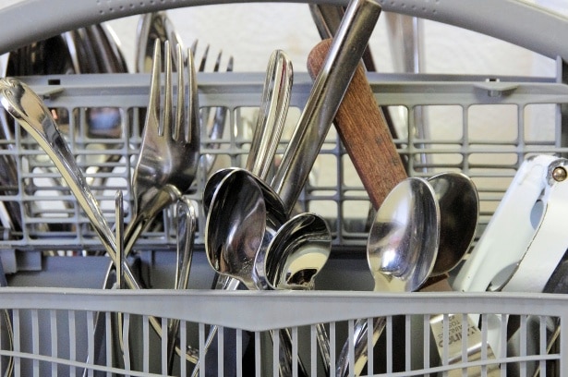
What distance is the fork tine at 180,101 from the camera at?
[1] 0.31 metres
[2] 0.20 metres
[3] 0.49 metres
3
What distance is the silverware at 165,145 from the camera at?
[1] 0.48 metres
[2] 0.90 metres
1
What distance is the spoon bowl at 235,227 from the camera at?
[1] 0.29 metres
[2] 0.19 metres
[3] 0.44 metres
3
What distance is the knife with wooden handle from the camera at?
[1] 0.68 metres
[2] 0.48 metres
2
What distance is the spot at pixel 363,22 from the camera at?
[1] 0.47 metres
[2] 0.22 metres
1
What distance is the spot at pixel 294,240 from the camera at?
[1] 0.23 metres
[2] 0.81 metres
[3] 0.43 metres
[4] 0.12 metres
3
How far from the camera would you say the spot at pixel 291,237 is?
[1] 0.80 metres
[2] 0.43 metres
2
